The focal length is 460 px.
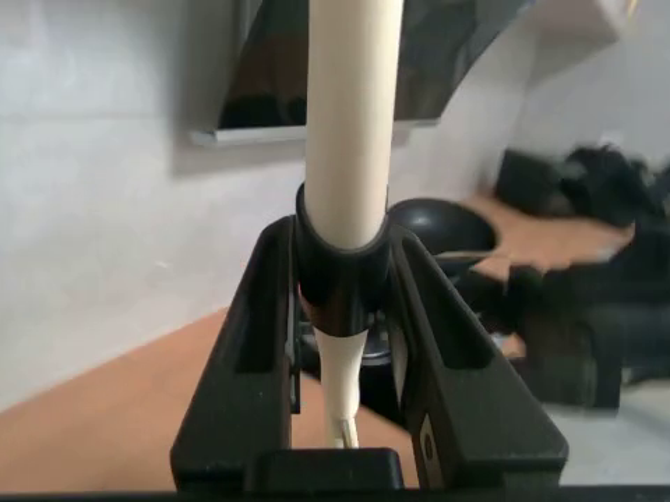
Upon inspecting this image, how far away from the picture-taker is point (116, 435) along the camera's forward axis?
0.599 m

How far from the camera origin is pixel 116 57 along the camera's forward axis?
61.8 centimetres

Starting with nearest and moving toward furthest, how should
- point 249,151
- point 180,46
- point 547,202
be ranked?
point 180,46 → point 249,151 → point 547,202

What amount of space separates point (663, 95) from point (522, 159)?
48.9 cm

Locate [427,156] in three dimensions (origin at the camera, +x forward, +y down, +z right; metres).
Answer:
(1.347, -0.275, 0.268)

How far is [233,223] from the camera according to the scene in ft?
3.037

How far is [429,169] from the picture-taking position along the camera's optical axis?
4.550 feet

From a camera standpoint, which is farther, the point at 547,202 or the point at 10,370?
the point at 547,202

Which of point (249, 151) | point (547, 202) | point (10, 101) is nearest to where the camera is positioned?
point (10, 101)

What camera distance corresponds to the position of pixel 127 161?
27.10 inches

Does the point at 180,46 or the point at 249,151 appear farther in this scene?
the point at 249,151

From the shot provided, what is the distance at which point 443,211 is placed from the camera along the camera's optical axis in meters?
1.157

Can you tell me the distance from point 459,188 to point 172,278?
112.4cm

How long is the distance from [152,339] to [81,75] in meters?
0.479

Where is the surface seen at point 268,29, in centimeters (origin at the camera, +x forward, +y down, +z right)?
(51.6, -25.3, -7.6)

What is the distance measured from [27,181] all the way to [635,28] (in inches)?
73.35

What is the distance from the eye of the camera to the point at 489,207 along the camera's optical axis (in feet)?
5.402

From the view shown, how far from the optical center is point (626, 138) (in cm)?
167.6

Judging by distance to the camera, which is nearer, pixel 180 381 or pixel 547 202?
pixel 180 381

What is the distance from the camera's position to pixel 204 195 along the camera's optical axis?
0.849 metres

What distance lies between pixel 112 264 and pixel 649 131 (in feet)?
5.823

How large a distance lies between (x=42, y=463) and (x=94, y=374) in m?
0.173

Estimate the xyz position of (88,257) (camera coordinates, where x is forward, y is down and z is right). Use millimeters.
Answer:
(685, 10, -386)
